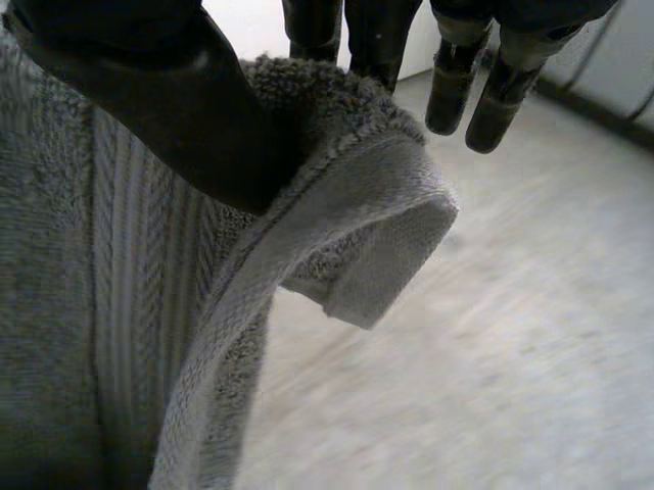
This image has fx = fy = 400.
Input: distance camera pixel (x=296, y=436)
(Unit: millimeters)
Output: about 577 mm
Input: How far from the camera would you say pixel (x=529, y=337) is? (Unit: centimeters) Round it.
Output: about 71 cm
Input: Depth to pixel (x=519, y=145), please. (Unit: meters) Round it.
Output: about 1.12 m
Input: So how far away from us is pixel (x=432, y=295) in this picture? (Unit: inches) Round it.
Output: about 30 in
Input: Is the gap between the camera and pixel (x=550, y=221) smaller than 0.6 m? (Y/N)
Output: N
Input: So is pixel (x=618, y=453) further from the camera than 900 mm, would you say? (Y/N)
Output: N
